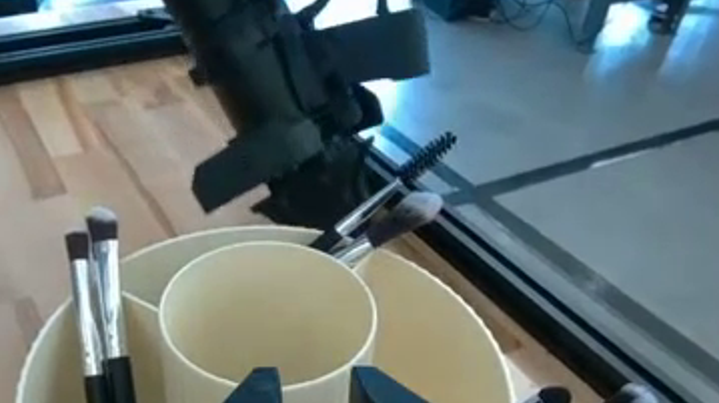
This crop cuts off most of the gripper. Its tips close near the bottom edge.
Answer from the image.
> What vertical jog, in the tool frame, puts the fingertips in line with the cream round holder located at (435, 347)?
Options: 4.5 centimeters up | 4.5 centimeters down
4.5 centimeters down
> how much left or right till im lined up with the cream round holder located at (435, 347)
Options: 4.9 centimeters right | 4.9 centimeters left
4.9 centimeters right
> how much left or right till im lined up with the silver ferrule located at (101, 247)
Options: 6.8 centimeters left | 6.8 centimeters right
6.8 centimeters left
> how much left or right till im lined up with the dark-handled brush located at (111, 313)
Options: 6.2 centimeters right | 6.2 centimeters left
6.2 centimeters left
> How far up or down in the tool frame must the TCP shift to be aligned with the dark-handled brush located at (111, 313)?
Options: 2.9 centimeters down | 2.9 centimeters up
2.9 centimeters down
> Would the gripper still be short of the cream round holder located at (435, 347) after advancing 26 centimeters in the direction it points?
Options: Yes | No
No
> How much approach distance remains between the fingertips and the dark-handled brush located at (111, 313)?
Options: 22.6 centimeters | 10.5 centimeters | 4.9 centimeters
10.5 centimeters
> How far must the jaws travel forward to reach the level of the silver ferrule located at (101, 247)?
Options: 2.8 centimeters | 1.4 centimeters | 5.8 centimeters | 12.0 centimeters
12.0 centimeters
